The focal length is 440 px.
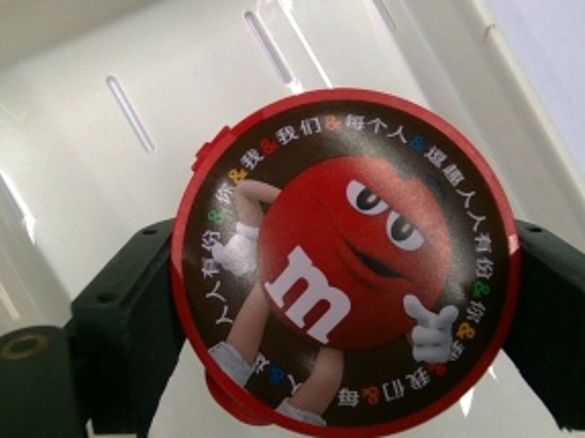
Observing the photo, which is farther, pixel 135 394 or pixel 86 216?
pixel 86 216

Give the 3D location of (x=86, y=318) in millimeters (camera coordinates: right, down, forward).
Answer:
(-30, 15, 65)

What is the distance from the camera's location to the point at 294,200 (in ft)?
0.267

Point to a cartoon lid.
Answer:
(341, 274)

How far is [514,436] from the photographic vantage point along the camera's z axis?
196mm

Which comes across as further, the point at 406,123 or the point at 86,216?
the point at 86,216

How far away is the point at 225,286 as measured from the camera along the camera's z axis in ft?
0.267

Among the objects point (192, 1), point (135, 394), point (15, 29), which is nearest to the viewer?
point (135, 394)

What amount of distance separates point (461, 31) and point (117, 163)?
0.487 ft

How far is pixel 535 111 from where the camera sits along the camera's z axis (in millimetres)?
166

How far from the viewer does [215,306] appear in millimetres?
81

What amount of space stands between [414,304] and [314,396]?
0.080ft

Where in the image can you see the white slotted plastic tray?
(19, 123)

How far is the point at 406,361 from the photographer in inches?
3.17

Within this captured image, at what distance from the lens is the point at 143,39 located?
0.181 metres

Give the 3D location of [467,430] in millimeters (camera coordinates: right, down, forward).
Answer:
(77, 93, 193)

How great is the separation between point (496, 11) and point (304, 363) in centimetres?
20.5

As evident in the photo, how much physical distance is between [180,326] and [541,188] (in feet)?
0.533

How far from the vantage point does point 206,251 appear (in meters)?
0.081
